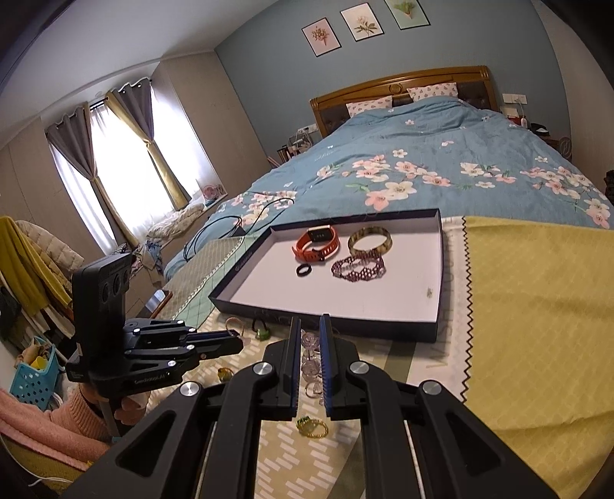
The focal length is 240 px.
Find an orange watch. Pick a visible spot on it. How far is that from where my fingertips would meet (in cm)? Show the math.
Where the fingertips would meet: at (310, 330), depth: about 12.9 cm
Orange watch: at (325, 233), depth: about 36.9 cm
Ahead = object depth - fingertip depth = 36.9 - 12.9 = 24.0 cm
Right of the fingertips: about 2.5 cm
Down from the fingertips: about -8.8 cm
Straight-line distance = sqrt(ahead^2 + right^2 + down^2) = sqrt(24.0^2 + 2.5^2 + (-8.8)^2) = 25.7 cm
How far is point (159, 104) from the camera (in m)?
1.901
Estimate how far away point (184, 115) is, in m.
1.928
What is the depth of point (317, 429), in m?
0.160
